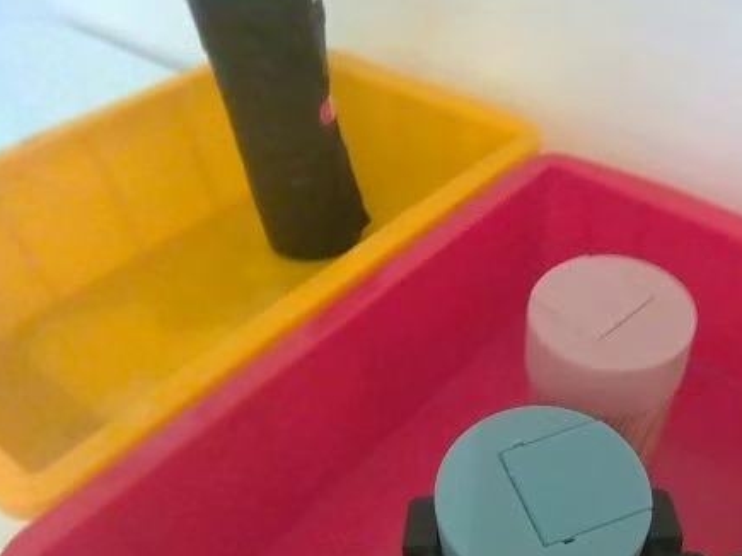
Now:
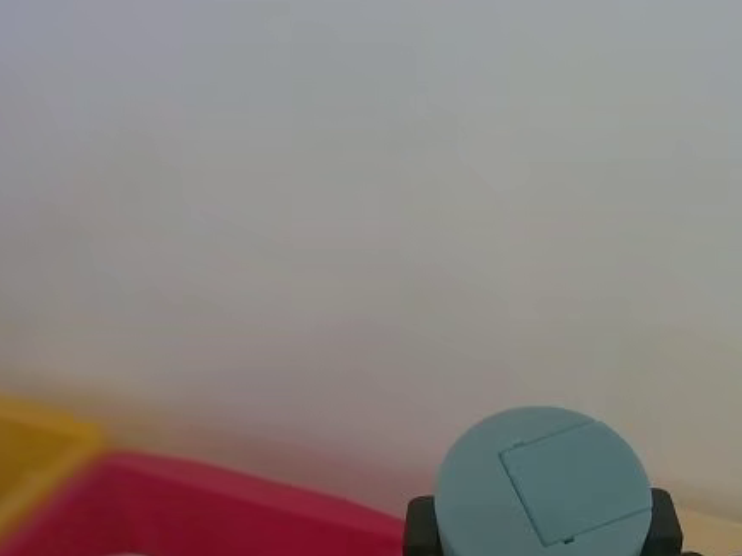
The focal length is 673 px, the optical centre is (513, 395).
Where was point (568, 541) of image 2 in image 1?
moved
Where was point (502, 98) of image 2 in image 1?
out of view
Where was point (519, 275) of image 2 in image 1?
out of view
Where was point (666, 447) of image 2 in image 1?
out of view
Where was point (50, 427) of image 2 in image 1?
[474, 118]
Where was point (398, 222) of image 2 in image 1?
out of view
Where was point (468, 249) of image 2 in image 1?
out of view
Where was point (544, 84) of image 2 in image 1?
out of view
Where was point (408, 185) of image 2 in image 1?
out of view
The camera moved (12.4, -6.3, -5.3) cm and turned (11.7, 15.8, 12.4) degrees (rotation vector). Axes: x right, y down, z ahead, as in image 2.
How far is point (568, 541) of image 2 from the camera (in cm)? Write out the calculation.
Match in image 1: it moved, so can't triangulate
Depth by eye ≈ 14.8 cm
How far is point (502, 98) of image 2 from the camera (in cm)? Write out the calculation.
Match in image 1: out of view, so can't triangulate
Depth by eye ≈ 24.0 cm
